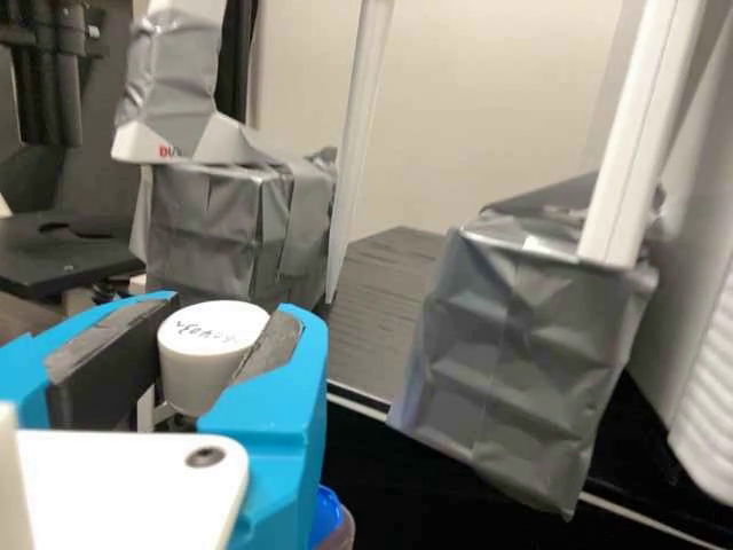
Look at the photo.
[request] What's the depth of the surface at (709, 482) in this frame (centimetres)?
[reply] 18.3cm
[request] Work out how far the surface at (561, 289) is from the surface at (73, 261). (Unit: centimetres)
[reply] 35.4cm
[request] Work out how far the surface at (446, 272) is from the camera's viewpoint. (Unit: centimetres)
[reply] 22.8cm
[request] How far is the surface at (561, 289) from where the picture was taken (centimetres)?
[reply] 20.6cm
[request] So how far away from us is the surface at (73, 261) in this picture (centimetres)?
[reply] 38.7cm
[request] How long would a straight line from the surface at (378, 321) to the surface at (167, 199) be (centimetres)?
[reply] 18.5cm
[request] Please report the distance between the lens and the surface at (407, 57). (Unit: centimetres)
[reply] 102.5cm
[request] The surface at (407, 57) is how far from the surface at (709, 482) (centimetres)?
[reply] 99.0cm
